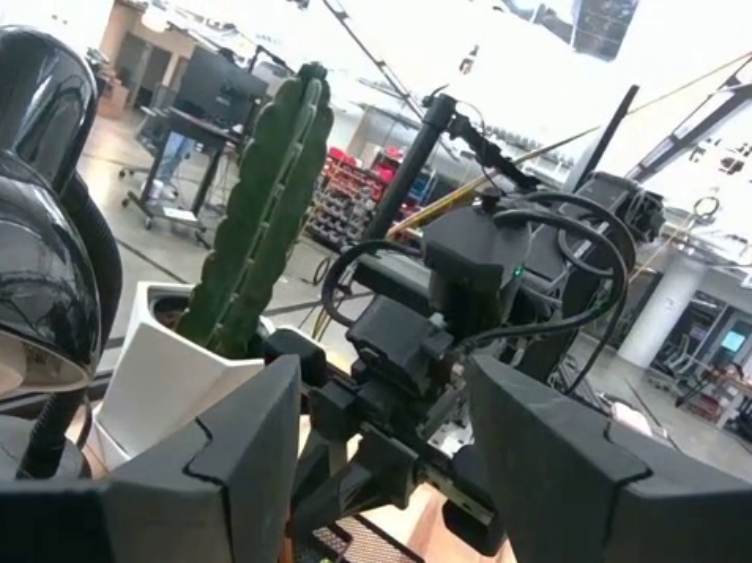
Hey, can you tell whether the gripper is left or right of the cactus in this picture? right
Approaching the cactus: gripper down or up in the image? up
